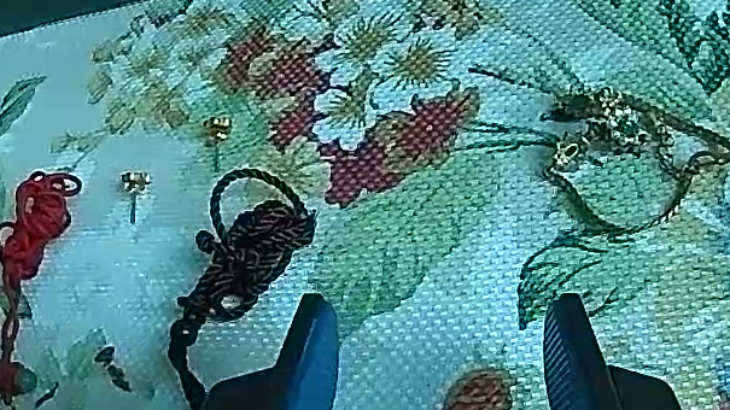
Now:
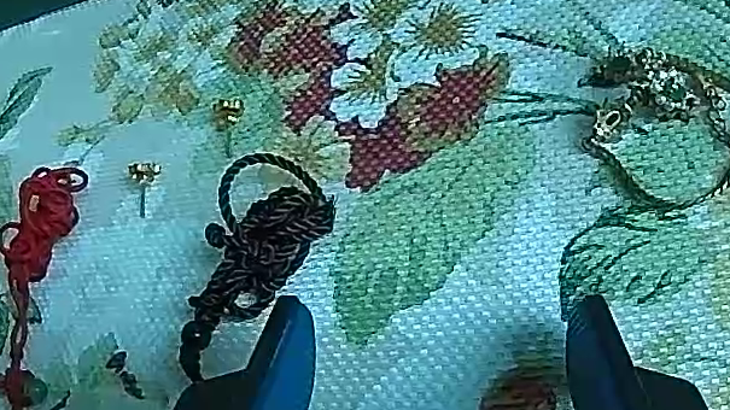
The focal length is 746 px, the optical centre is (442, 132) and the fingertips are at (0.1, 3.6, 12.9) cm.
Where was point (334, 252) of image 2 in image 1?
[314, 262]
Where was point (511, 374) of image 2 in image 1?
[472, 375]
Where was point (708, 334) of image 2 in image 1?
[651, 345]
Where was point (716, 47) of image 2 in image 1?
[668, 89]
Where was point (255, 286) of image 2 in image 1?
[239, 289]
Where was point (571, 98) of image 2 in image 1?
[534, 130]
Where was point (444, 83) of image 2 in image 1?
[419, 112]
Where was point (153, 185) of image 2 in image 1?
[144, 193]
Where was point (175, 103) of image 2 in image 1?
[166, 117]
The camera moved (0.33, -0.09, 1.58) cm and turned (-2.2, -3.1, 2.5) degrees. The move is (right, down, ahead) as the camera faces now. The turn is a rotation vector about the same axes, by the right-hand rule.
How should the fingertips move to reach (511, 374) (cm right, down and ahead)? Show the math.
In image 1: (472, 375)
Lens distortion: small
Without the rotation = (472, 375) rotated by (2.2, 3.1, -2.5) degrees = (522, 342)
Shift in y = 342 - 374 = -32 px
Pixels from centre = 342 - 132 = 210 px
Depth = (focal length * move down - pixels from centre * move ahead) / shift = (746 * (-0.09) - 210 * 1.58) / (-32) = (-67.14 - 331.8) / (-32) = -398.94 / (-32) = 12.5 cm
Right of the camera: about 1.2 cm
Down from the camera: about 4.2 cm
Offset = (right, down, depth) - fingertips = (1.2, 4.2, 12.5) - (0.1, 3.6, 12.9) = (1.1, 0.6, -0.4) cm
Between the fingers? yes
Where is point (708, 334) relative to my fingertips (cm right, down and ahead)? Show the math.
In image 1: (651, 345)
Lens distortion: noticeable, but triangulation still works here
Without the rotation = (651, 345) rotated by (2.2, 3.1, -2.5) degrees = (702, 307)
Shift in y = 307 - 334 = -27 px
Pixels from centre = 307 - 132 = 175 px
Depth = (focal length * move down - pixels from centre * move ahead) / shift = (746 * (-0.09) - 175 * 1.58) / (-27) = (-67.14 - 276.5) / (-27) = -343.64 / (-27) = 12.7 cm
Right of the camera: about 4.9 cm
Down from the camera: about 3.7 cm
Offset = (right, down, depth) - fingertips = (4.9, 3.7, 12.7) - (0.1, 3.6, 12.9) = (4.8, 0.1, -0.2) cm
Between the fingers? maybe
